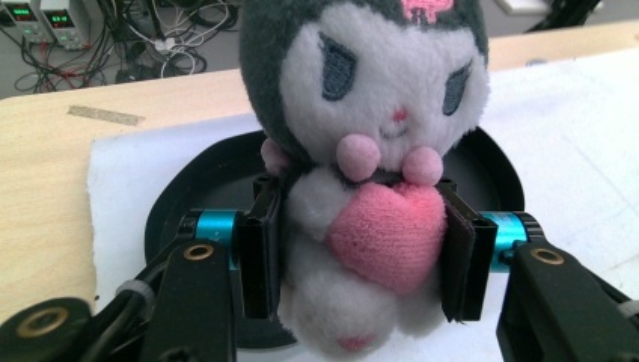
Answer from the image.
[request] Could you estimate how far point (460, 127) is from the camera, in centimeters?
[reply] 7.0 cm from the camera.
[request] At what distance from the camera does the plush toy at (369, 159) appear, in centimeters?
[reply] Estimated at 6.0 cm.
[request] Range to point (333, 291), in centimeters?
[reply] Looks like 6.4 cm.
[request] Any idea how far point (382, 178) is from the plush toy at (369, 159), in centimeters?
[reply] Close to 0.8 cm.
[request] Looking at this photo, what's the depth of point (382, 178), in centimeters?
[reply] Estimated at 6.6 cm.
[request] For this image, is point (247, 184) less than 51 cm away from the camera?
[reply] yep
